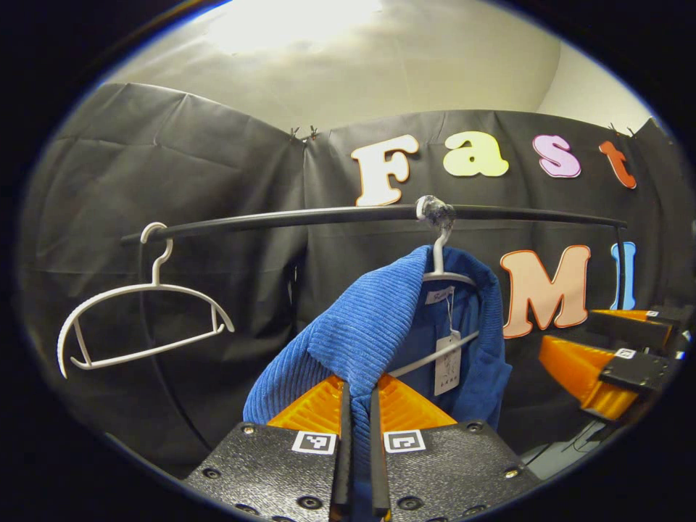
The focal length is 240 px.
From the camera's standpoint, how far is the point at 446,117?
2.090 feet

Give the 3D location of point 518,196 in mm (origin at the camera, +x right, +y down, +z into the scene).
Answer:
(523, -233, 549)

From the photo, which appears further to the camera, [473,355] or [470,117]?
[470,117]

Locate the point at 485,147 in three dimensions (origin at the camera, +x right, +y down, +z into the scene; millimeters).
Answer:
(447, -433, 583)

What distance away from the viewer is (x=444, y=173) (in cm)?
65.0

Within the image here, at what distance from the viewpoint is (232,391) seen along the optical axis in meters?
0.579

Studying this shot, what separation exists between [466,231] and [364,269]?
35.1 centimetres

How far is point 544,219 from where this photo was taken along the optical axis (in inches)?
8.26

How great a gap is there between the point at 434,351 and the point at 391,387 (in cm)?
14.8

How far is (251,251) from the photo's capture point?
0.730m

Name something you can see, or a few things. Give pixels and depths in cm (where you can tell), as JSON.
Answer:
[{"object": "empty white hanger", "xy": [139, 318]}, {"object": "blue corduroy garment", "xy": [361, 333], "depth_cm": 12.9}]

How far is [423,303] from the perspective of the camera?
0.712ft

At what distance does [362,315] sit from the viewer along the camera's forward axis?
0.455 feet

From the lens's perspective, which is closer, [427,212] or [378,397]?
[378,397]

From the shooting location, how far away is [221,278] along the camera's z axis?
2.106 ft

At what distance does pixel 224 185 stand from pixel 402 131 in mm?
647

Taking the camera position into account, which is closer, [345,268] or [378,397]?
[378,397]

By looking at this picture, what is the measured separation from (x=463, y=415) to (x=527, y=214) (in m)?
0.289
